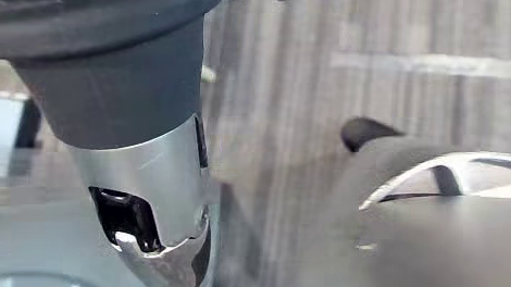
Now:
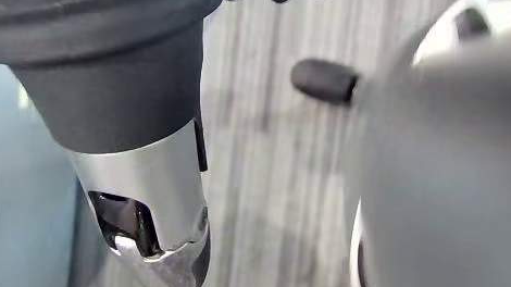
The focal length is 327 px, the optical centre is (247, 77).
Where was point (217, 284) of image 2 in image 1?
out of view
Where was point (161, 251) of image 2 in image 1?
on the gripper
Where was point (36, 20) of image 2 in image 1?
on the gripper
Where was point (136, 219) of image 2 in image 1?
on the gripper
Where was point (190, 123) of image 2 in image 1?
on the gripper
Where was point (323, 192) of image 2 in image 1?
out of view
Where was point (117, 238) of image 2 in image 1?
on the gripper
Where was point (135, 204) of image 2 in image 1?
on the gripper
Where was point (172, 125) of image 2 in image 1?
on the gripper
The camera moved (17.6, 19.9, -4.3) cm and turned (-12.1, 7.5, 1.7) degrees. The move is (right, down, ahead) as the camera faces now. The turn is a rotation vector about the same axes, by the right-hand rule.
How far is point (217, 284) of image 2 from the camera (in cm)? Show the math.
Match in image 1: out of view, so can't triangulate
Depth ~ 58.5 cm
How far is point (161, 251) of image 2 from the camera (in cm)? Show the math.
Match in image 1: it moves with the camera, so can't triangulate
Depth ~ 7.9 cm
